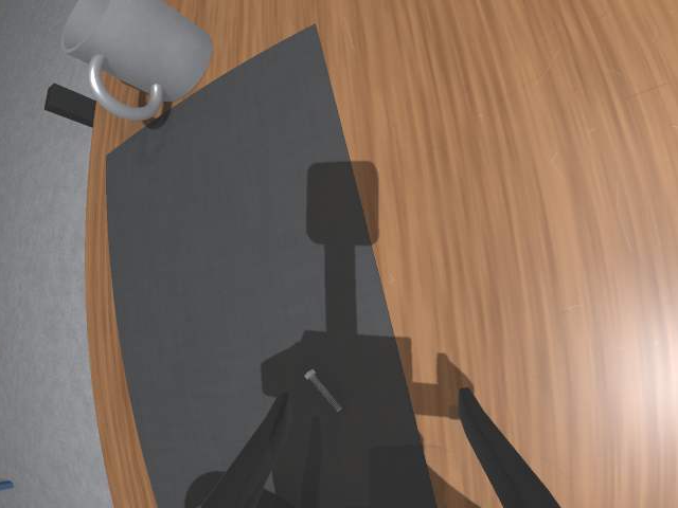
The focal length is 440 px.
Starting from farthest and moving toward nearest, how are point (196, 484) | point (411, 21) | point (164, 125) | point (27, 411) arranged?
point (27, 411)
point (164, 125)
point (196, 484)
point (411, 21)

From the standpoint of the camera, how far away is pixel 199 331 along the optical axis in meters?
0.284

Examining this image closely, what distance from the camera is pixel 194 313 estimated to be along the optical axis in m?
0.288

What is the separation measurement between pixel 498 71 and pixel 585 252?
0.109 meters

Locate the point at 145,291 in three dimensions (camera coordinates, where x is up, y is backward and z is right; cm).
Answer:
(-2.9, -31.3, -14.9)

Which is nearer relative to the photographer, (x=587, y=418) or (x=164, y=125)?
(x=587, y=418)

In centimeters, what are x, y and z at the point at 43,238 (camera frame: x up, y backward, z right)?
(7.1, -172.9, -138.4)

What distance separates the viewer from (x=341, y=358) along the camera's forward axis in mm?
237

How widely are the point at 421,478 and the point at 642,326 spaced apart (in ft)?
0.452

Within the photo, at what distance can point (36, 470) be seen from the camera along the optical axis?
167.6cm

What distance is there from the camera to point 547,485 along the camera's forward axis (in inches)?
7.11

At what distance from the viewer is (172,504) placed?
285 millimetres

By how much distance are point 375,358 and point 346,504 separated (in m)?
0.091

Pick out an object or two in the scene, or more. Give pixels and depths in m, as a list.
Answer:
- bolt (322,389): 0.235 m
- mug (137,51): 0.260 m

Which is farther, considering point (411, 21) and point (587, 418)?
point (411, 21)

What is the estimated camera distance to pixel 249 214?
0.275 metres

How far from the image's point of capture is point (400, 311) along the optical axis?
8.88 inches

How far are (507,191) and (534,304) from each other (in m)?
0.058
